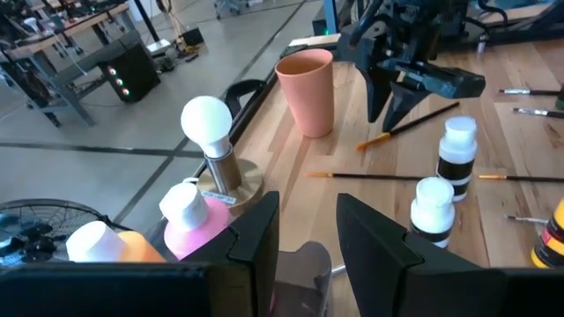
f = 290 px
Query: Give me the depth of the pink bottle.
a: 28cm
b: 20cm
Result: b
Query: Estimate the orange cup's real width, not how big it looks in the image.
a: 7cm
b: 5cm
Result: a
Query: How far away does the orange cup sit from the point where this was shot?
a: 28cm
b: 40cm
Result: b
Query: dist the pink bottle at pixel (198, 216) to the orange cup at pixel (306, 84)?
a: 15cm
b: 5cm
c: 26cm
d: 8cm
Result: c
